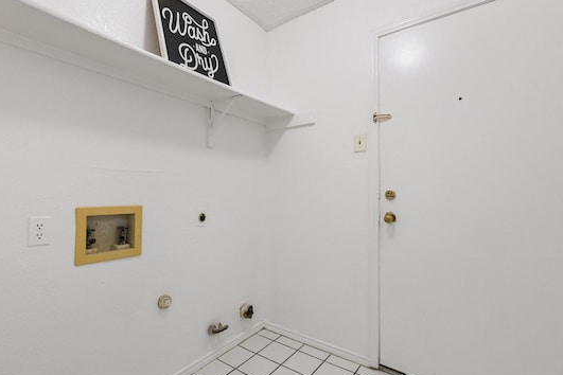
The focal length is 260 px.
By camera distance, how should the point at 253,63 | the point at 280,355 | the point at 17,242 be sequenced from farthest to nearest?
the point at 253,63, the point at 280,355, the point at 17,242

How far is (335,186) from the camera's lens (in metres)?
1.87

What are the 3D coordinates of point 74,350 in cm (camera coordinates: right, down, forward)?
(-91, 72, 109)

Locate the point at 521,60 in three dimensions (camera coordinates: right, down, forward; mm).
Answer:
(1138, -605, 1346)

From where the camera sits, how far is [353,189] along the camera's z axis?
5.90 ft

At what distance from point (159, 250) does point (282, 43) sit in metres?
1.83

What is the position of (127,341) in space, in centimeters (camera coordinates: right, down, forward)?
(-78, 78, 127)

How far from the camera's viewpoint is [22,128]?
0.98m

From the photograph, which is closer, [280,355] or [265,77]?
[280,355]

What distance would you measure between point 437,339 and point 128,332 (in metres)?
1.66

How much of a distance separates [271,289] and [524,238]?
5.28ft

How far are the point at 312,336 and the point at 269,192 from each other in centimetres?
114

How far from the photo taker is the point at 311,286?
1.96 metres

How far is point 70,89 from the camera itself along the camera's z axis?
1.11 meters

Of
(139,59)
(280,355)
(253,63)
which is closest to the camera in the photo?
(139,59)

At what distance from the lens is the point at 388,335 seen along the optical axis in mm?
1651

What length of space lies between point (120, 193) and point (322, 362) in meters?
1.61

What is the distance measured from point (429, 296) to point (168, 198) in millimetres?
1593

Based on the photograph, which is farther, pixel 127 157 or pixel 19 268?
pixel 127 157

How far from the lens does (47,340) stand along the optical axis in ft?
3.35

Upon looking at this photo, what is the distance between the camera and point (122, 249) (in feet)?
4.19

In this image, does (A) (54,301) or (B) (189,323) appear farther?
(B) (189,323)

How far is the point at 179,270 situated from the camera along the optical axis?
154cm
